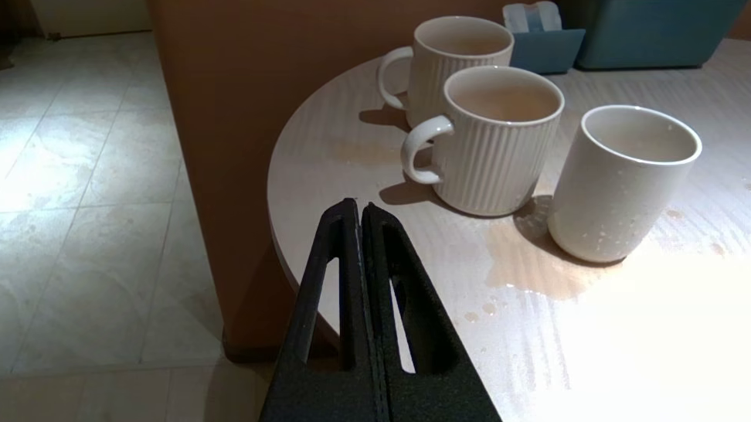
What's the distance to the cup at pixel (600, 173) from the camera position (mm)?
Roughly 345 mm.
